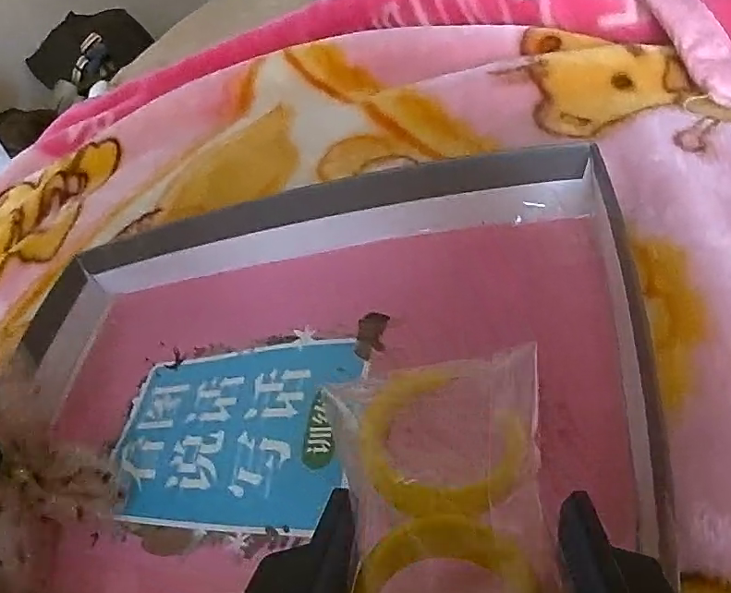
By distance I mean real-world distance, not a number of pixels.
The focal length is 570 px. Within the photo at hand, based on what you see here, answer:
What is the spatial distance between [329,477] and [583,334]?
0.105 metres

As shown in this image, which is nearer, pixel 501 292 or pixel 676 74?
pixel 501 292

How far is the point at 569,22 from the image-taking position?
13.30 inches

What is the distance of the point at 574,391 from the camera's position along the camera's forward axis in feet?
0.594

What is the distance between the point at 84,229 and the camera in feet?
1.437

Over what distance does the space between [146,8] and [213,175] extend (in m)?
2.732

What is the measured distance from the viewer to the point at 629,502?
0.477ft

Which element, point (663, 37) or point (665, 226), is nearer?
point (665, 226)

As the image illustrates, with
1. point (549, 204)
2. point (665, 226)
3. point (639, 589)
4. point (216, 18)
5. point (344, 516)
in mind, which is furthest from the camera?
point (216, 18)

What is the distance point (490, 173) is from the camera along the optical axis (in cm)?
24.2

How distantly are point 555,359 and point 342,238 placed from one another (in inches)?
5.00

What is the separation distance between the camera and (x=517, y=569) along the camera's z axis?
0.097 metres

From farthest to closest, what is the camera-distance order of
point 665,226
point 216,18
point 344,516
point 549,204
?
1. point 216,18
2. point 549,204
3. point 665,226
4. point 344,516

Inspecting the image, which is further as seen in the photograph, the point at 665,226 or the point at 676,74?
the point at 676,74

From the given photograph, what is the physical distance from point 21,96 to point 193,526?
2.222 meters

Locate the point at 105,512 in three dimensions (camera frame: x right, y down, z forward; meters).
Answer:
(-0.116, 0.088, 0.216)

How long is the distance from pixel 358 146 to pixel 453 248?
0.128 metres

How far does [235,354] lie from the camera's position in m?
0.255

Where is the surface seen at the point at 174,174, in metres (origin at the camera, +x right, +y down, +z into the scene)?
(-0.157, -0.101, 0.437)

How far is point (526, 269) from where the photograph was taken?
0.752 feet

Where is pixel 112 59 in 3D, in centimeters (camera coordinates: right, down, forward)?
(-97.1, -89.8, 184.9)

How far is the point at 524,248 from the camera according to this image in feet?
0.780

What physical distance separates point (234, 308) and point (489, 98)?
18.9 centimetres
